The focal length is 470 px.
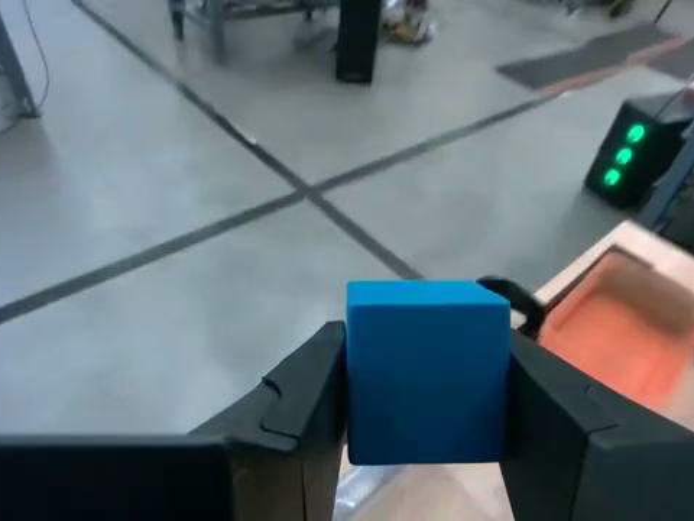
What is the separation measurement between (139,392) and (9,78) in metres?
1.89

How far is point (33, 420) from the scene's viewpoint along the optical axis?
1322 mm

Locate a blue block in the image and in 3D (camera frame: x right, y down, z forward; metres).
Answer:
(425, 368), at (0.014, 0.020, 0.085)

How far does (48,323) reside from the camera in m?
1.56

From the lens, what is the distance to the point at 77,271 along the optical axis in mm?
1740

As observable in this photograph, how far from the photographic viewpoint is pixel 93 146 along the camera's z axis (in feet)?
7.64

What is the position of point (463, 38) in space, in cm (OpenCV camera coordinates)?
(104.0, -197.7, 411.9)

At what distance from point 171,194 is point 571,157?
7.316 feet

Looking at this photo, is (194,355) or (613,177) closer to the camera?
(194,355)

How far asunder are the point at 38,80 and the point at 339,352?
3.37 m

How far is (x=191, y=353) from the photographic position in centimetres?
152.2

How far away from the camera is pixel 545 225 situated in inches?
86.48

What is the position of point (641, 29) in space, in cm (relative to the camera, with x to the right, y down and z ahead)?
(317.8, -249.2, 485.1)

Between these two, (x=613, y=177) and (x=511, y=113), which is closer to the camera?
(x=613, y=177)

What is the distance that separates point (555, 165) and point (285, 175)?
1.54 m

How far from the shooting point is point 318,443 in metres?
0.07

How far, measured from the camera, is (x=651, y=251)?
25.84 inches

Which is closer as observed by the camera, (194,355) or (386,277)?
(194,355)
